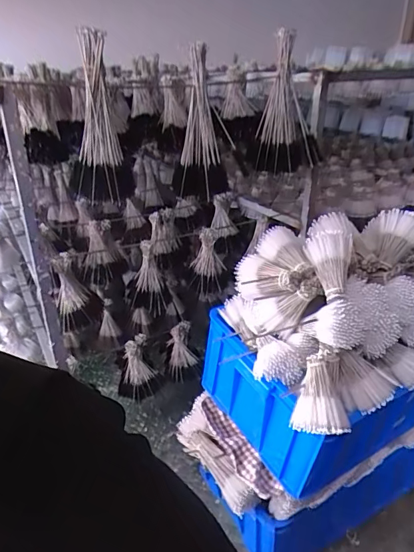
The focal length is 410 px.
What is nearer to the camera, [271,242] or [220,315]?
[271,242]

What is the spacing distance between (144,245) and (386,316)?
2.085 ft

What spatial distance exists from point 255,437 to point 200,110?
78.8cm

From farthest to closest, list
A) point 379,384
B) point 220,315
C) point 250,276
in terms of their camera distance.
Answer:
1. point 220,315
2. point 250,276
3. point 379,384

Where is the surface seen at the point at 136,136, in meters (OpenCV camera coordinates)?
(-0.249, -0.496, 1.459)

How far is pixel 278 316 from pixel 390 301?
226 millimetres

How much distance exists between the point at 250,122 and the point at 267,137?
111 millimetres

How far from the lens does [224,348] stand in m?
0.97

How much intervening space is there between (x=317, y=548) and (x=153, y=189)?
1.48m

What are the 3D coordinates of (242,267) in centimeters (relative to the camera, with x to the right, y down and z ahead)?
(7.8, -2.0, 90.5)

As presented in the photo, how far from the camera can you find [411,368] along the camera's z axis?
34.45 inches

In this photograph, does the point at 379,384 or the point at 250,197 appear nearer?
the point at 379,384

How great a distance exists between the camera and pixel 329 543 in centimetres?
110.1

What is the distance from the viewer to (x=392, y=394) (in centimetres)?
79.9

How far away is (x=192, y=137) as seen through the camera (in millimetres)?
985

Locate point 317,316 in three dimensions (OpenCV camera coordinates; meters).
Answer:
(0.220, 0.080, 0.818)

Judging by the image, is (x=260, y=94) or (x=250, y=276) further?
(x=260, y=94)

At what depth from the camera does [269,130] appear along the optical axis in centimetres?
105.3

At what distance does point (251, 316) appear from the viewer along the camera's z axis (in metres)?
0.94

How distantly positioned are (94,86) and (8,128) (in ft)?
0.62

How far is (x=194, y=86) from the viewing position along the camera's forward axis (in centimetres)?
97.9

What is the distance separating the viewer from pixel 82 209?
1.54 metres

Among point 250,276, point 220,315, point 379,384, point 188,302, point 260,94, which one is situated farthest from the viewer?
point 188,302
